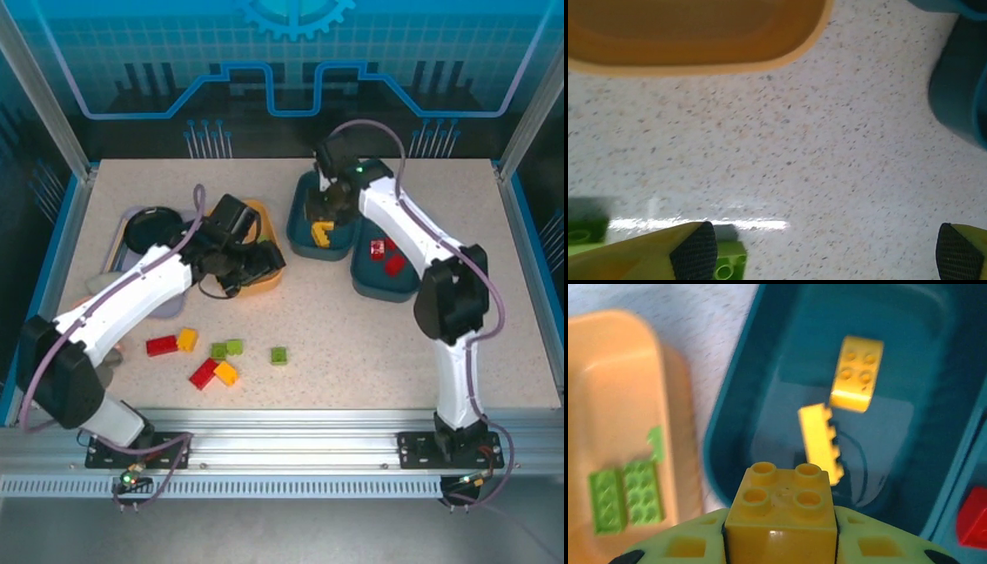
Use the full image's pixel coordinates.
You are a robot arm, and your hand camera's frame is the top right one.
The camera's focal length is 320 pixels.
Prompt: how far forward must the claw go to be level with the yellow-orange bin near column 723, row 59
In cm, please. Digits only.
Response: 11.0

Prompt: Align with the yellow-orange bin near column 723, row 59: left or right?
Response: left

